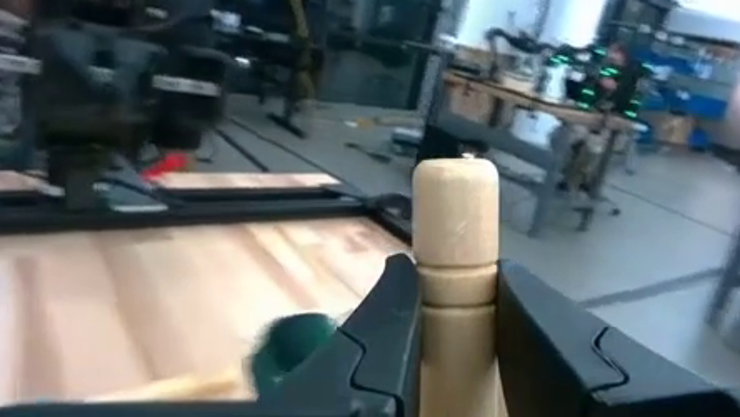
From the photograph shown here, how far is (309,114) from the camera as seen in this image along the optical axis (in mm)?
5306

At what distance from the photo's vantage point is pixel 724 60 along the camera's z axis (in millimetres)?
4467

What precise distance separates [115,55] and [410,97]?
5.298 meters

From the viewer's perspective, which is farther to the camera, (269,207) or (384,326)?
(269,207)

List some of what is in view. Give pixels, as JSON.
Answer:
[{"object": "green blob", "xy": [294, 342]}]

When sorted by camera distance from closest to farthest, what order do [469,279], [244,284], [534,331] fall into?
1. [534,331]
2. [469,279]
3. [244,284]

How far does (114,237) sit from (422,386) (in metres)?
0.558

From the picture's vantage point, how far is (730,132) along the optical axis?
14.753ft

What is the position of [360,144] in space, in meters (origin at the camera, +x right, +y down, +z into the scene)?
(-0.069, -0.580, 4.892)

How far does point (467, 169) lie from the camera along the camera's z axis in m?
0.100

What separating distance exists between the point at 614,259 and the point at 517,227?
655mm

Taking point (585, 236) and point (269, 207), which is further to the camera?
point (585, 236)

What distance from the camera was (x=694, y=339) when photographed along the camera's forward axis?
255.5cm

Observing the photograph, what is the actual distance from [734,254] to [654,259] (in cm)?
82.4

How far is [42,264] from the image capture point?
0.513 meters

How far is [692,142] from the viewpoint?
4.709 metres

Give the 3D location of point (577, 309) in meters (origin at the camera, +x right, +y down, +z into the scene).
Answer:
(0.031, 0.015, 0.079)

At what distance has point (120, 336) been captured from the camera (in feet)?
1.437
